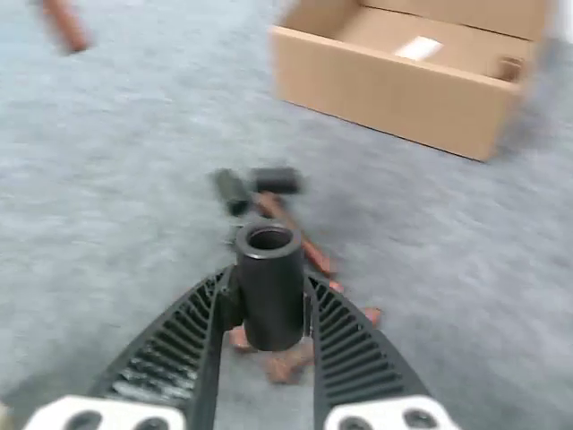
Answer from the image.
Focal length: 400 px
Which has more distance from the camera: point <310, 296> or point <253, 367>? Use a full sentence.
Ranking point <253, 367> and point <310, 296> by depth, the farther comes out as point <253, 367>.

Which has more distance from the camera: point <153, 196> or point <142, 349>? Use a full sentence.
Ranking point <142, 349> and point <153, 196> by depth, the farther comes out as point <153, 196>.

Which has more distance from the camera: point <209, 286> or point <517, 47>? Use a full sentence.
Ranking point <517, 47> and point <209, 286> by depth, the farther comes out as point <517, 47>.

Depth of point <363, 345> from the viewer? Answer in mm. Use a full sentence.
Point <363, 345> appears at a camera distance of 96 millimeters.

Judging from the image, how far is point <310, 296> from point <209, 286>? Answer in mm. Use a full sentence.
From point <310, 296> to point <209, 286> it is 30 millimeters.

